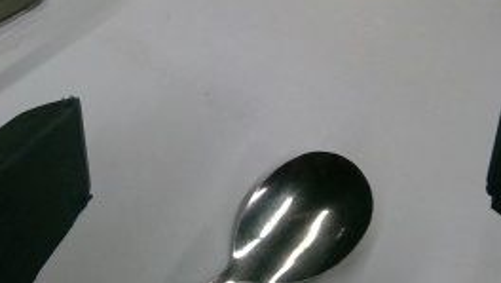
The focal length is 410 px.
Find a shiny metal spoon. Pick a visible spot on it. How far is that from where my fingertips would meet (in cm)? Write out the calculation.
Where the fingertips would meet: at (285, 113), depth ≈ 11.4 cm
Shiny metal spoon: at (304, 217), depth ≈ 14.0 cm
Ahead = object depth − fingertip depth = 14.0 − 11.4 = 2.6 cm
Right of the fingertips ≈ 0.9 cm
Down from the fingertips ≈ 3.7 cm
Distance = √(ahead² + right² + down²) = √(2.6² + 0.9² + 3.7²) = 4.6 cm
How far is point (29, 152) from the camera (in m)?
0.064
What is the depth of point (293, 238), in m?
0.137
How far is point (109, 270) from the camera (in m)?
0.130
